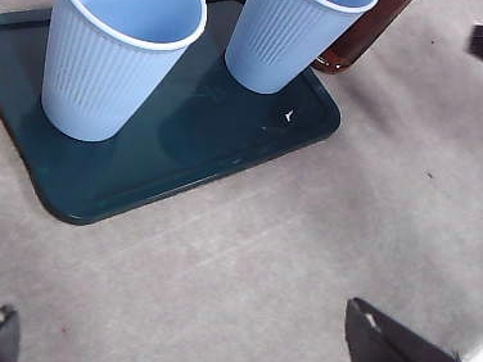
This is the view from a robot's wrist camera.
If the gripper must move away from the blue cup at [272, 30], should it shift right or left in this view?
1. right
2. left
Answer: 2. left
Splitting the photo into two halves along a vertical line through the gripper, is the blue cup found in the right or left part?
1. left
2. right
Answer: 2. right
